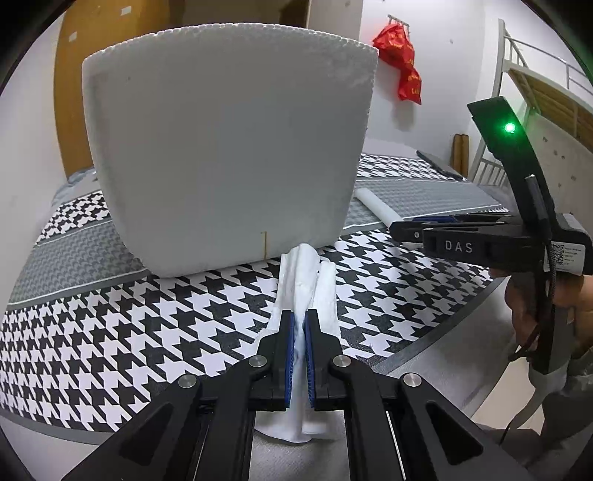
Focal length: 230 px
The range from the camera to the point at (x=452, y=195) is 34.7 cm.
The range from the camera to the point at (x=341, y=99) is 10.7 cm.
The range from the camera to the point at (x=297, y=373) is 10.2 cm.
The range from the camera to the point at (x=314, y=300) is 12.7 cm.
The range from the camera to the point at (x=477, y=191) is 42.1 cm.
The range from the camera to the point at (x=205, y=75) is 7.5 cm.
